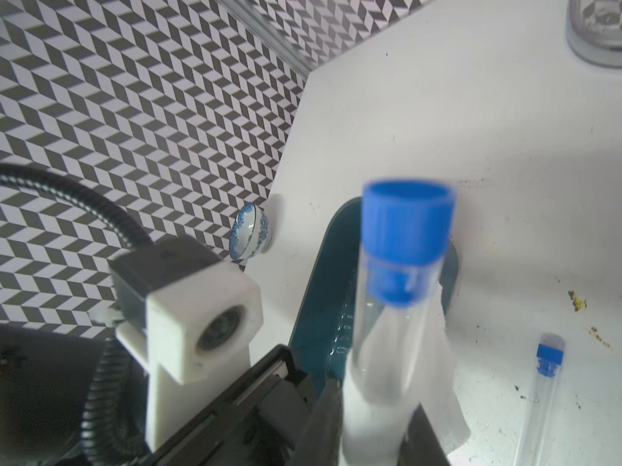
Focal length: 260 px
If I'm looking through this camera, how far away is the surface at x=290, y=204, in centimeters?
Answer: about 54.7 cm
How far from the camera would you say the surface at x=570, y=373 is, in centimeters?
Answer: about 15.9 cm
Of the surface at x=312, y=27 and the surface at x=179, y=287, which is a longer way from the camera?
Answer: the surface at x=312, y=27
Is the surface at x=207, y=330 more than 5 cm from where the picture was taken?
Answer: yes
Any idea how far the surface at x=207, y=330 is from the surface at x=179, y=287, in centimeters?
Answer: about 1.8 cm
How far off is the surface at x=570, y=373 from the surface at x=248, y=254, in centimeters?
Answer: about 49.9 cm
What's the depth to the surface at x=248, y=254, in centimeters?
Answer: about 54.8 cm
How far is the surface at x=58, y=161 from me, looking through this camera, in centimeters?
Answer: about 51.0 cm
